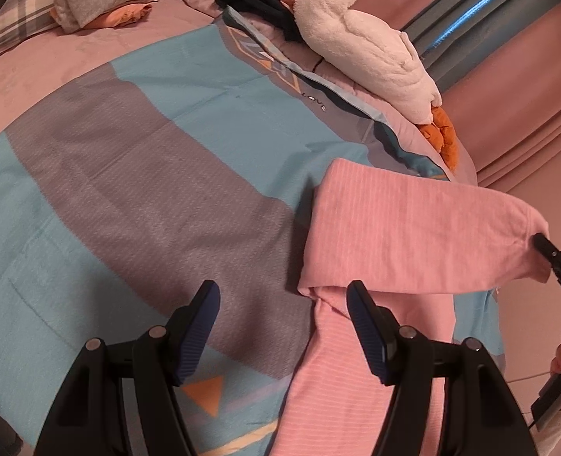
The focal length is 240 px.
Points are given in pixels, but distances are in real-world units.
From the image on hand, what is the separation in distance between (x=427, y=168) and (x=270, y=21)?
0.565 metres

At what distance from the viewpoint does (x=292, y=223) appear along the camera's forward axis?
10.45 inches

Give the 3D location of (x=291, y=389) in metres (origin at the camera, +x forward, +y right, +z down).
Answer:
(0.175, 0.008, 0.141)

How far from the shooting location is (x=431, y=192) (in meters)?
0.218

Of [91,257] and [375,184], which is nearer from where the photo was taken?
[91,257]

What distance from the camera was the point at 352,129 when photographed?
0.475 meters

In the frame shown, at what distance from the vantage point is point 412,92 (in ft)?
1.612

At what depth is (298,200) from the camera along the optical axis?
0.933 feet

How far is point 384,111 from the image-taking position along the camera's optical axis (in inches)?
20.10

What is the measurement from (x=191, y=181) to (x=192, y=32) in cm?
32.4

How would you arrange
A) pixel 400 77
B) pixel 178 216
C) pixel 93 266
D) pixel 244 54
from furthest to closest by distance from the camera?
pixel 400 77, pixel 244 54, pixel 178 216, pixel 93 266

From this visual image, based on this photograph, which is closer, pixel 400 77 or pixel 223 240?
pixel 223 240

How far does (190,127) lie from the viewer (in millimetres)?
250

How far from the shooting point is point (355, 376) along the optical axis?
0.215 meters

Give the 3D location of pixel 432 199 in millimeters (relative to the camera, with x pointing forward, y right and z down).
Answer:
(216, 160, -29)

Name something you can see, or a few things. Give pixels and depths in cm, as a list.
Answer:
- pink ribbed garment [396, 234]: 21.5 cm

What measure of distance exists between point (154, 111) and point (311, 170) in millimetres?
219

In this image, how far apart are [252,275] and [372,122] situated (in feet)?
1.535
